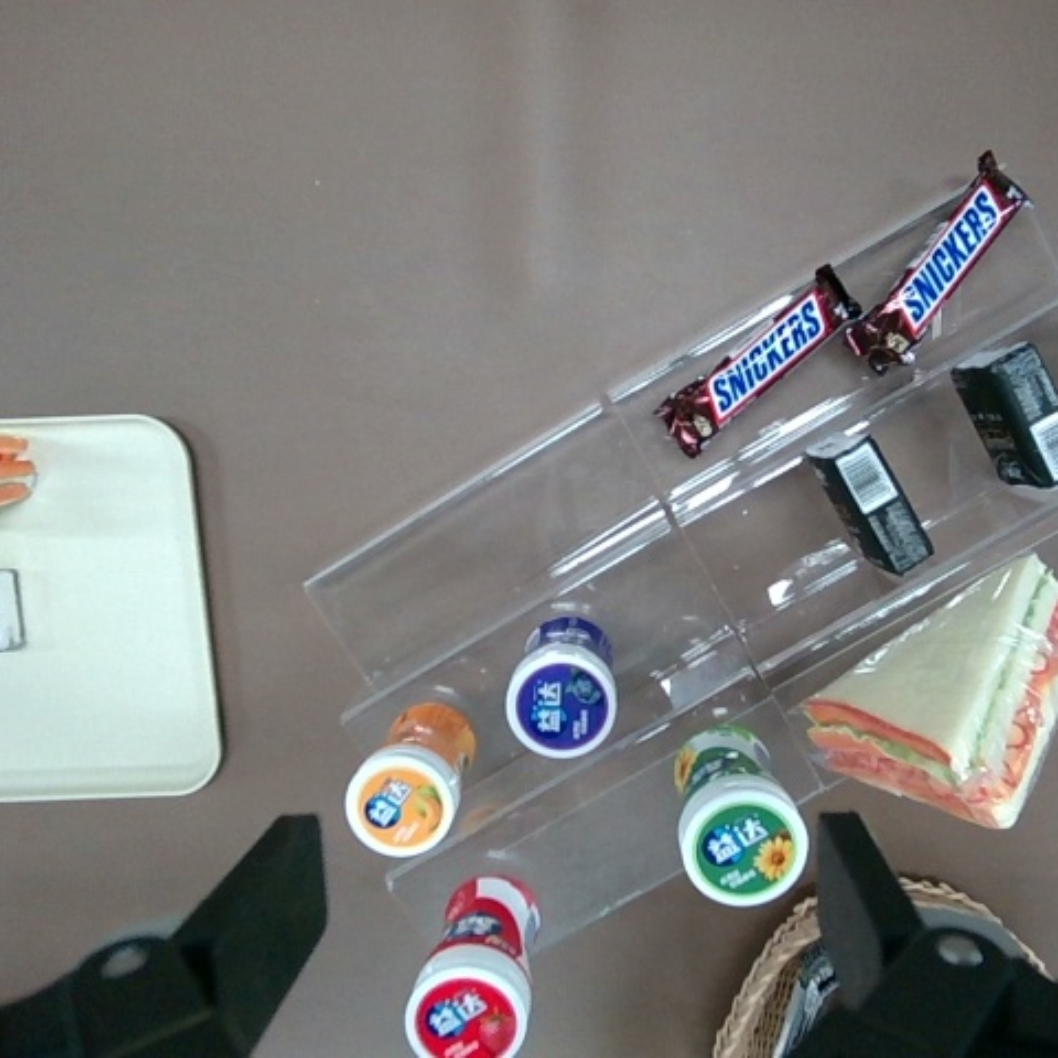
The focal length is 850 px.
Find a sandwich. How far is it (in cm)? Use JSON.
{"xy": [942, 717], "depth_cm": 35.6}
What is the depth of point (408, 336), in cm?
56.1
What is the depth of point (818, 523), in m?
0.58
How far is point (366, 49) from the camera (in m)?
0.53
